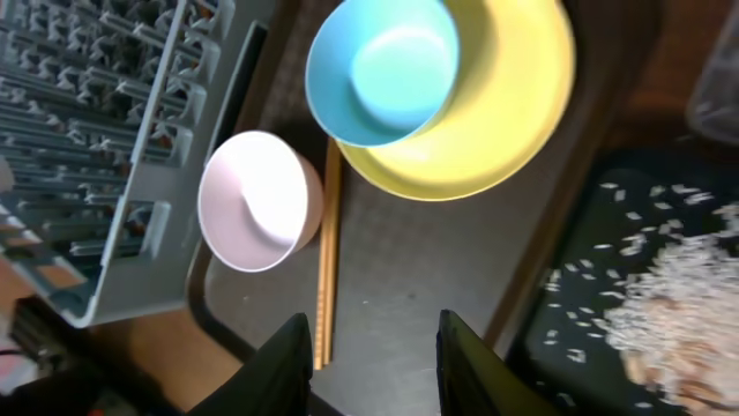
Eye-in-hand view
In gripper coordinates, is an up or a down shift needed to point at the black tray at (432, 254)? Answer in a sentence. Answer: To aim directly at the black tray at (432, 254), the end effector must shift, in its own frame, down.
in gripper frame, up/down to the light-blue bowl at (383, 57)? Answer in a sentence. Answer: Moving 5.4 cm up aligns it.
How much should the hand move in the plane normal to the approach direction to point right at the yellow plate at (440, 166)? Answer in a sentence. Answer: To line the gripper up with the yellow plate at (440, 166) in its own frame, it should move 5.7 cm right and 2.4 cm down.
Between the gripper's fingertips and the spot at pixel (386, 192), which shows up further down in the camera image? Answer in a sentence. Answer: The gripper's fingertips are further down in the camera image.
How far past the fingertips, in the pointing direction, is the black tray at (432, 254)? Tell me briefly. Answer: Still 18.6 cm.
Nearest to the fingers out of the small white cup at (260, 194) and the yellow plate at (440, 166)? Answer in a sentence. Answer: Go with the yellow plate.
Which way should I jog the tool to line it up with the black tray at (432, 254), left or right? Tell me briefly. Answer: Going by the photo, right.
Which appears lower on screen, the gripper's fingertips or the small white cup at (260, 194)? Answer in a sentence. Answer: The gripper's fingertips are lower in the picture.
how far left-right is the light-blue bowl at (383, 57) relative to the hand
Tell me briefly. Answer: 1.3 cm right, roughly.
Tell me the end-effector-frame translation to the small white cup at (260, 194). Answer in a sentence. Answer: Go 10.4 cm left, 7.0 cm down and 26.3 cm forward.
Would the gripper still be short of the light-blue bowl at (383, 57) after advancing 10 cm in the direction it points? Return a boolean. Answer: true
